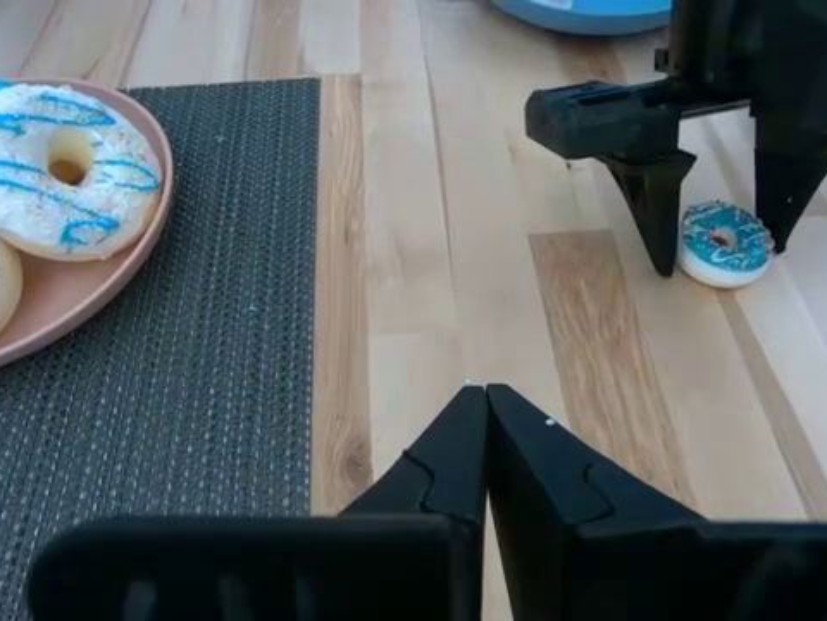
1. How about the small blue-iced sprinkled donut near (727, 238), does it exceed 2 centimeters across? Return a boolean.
true
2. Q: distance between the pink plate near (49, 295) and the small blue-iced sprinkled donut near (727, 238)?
The distance is about 33.8 centimeters.
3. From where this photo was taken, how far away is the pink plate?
About 27.1 centimeters.
